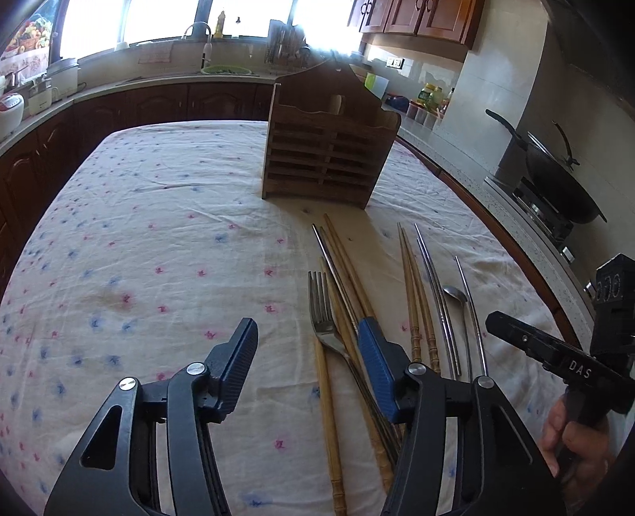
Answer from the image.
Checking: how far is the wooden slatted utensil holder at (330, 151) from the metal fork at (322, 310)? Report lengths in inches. ~6.9 inches
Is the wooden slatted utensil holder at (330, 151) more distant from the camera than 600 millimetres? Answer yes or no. No.
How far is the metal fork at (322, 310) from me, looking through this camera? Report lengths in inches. Its depth is about 7.7 inches.
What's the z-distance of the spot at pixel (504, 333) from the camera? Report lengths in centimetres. Roughly 13.6 centimetres from the viewpoint.
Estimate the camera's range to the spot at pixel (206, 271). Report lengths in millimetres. Close to 197 millimetres.
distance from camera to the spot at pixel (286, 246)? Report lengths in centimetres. 23.9 centimetres, roughly.
